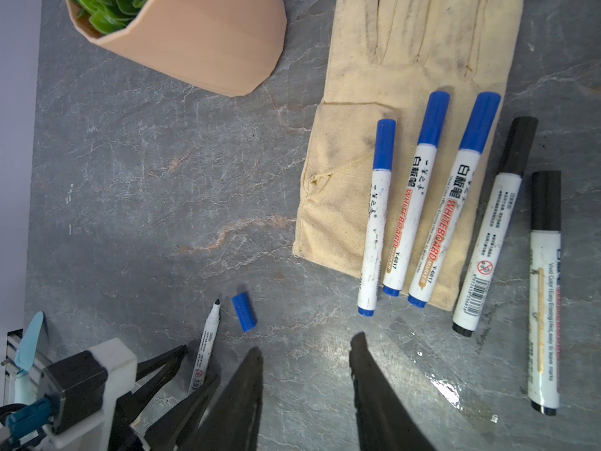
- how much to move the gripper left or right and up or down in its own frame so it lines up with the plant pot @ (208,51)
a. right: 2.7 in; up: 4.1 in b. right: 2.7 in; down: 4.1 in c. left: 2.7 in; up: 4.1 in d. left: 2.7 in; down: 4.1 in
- c
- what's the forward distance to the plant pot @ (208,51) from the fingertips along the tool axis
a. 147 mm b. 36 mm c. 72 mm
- a
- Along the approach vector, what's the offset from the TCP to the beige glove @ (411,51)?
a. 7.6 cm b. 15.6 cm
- b
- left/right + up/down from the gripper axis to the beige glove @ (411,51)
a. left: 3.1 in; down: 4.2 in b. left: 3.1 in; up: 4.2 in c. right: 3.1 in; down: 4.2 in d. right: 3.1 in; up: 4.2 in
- d
